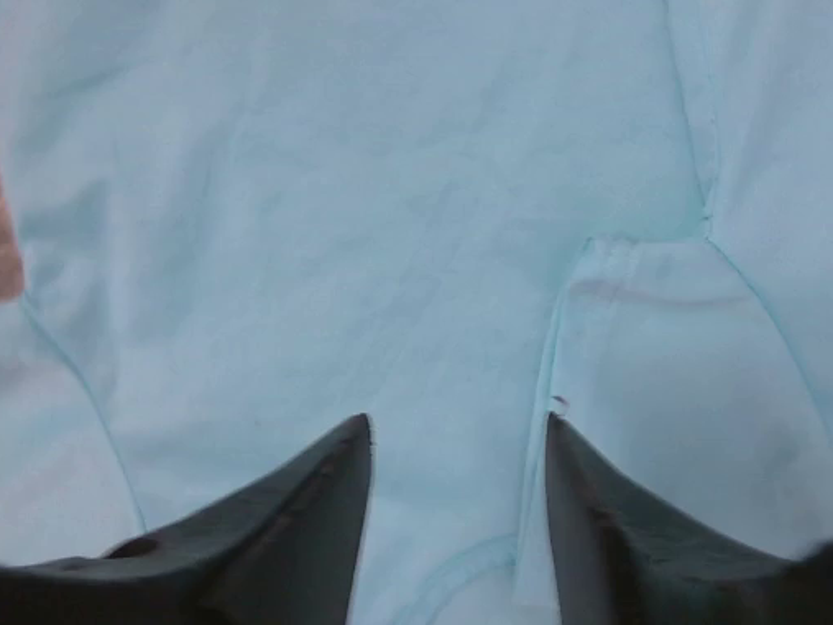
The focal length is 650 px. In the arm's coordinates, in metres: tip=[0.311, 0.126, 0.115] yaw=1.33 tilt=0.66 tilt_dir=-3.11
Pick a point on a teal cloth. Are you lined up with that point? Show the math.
Teal cloth: pixel (309, 189)
Spot straight below the gripper: (522, 335)
Gap right in the image: about -0.085 m
Gap up in the image: about 0.054 m
Image right, in the arm's axes = (cos(yaw), sin(yaw)) = (cos(1.33), sin(1.33)) = (0.238, 0.971)
Image up, in the arm's axes = (-sin(yaw), cos(yaw)) = (-0.971, 0.238)
Move = gap right * image right + gap up * image up = -0.085 * (0.238, 0.971) + 0.054 * (-0.971, 0.238) = (-0.073, -0.070) m
Target = tip + move = (0.311, 0.126) + (-0.073, -0.070) = (0.238, 0.056) m
Length of the move = sqrt((-0.073)^2 + (-0.070)^2) = 0.101 m
Lined up (within 0.02 m)? 0.101 >= 0.02, so no
